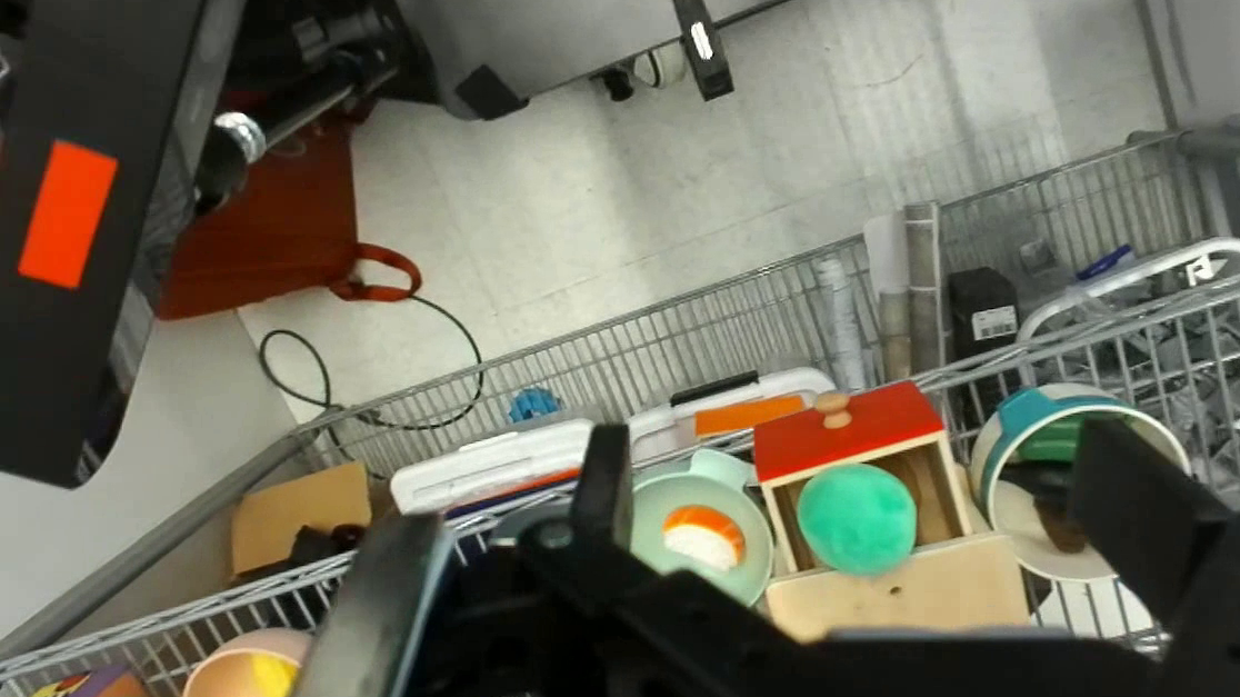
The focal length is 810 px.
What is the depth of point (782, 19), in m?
1.158
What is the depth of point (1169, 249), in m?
1.056
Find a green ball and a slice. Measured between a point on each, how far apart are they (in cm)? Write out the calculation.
Green ball: pixel (857, 518), depth ≈ 44.3 cm
Slice: pixel (703, 537), depth ≈ 56.9 cm
Difference in the image plane ≈ 9.2 cm
Depth difference = 56.9 − 44.3 = 12.6 cm
Total distance = √(difference in the image plane² + depth difference²) = √(9.2² + 12.6²) = 15.6 cm
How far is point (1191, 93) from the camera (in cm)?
106.6
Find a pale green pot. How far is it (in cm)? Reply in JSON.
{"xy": [648, 524], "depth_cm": 56.9}
